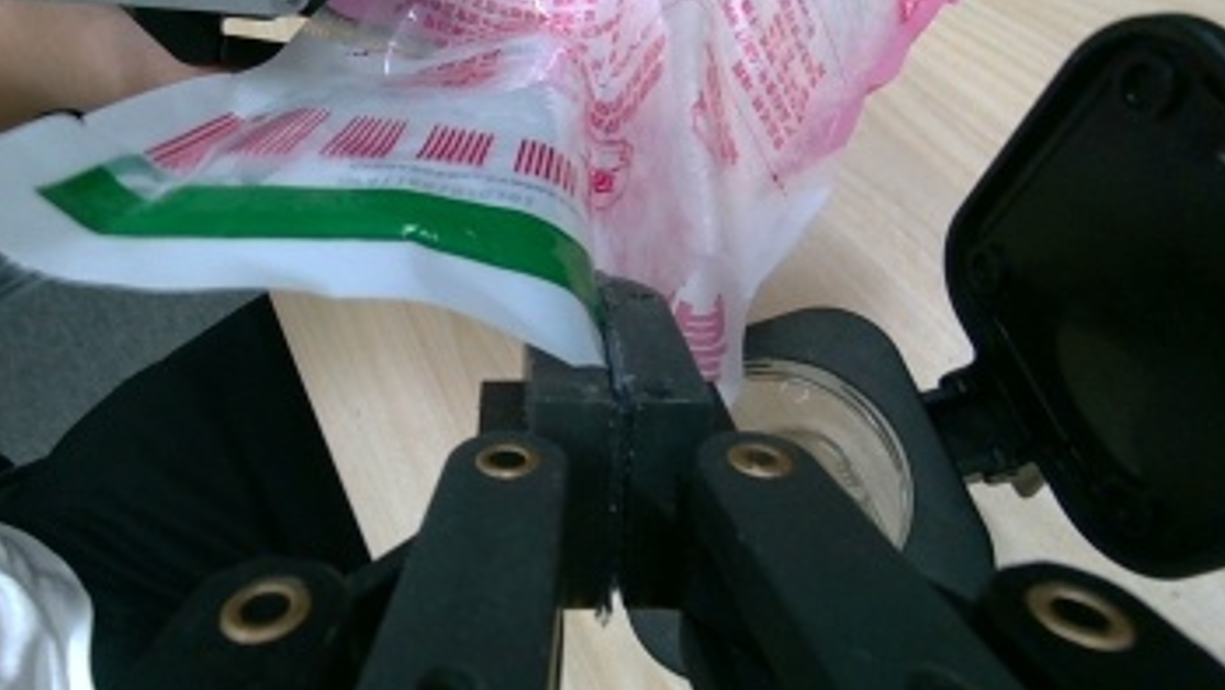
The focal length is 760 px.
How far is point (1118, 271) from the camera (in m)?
0.123
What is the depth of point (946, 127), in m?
0.285
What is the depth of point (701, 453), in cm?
7.3
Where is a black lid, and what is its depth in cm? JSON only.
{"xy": [1107, 232], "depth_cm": 12.4}
